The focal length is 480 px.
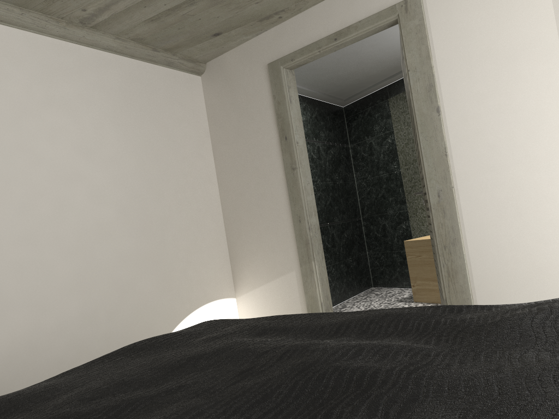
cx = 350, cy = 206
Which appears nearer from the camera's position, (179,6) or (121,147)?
(179,6)

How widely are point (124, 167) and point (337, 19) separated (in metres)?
2.00

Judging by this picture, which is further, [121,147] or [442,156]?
[121,147]

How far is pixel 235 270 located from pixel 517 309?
3.64 meters

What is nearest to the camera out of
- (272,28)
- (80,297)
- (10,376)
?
(10,376)

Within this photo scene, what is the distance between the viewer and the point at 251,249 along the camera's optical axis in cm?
439

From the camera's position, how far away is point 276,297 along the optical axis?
4.25 m

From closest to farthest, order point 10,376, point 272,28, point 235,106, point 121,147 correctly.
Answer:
point 10,376 → point 121,147 → point 272,28 → point 235,106

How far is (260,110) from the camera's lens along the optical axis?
4.19 m

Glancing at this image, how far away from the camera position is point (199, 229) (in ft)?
14.1

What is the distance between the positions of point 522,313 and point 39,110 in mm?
3338

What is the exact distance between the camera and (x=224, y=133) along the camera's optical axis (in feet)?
14.8

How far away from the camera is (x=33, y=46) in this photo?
322cm

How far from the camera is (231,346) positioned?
1.38 m

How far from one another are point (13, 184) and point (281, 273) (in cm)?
206

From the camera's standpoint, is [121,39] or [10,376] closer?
[10,376]

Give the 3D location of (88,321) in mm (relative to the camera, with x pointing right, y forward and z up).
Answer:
(-1798, 3267, -793)

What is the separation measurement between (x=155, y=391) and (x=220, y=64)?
3.87 m

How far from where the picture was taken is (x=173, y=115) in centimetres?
424

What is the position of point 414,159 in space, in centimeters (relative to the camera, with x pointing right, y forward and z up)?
(83, 626, 61)

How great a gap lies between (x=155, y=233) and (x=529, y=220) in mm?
2846

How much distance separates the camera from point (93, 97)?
3.56m

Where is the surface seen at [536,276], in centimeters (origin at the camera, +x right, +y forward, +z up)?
(115, 295, -44)
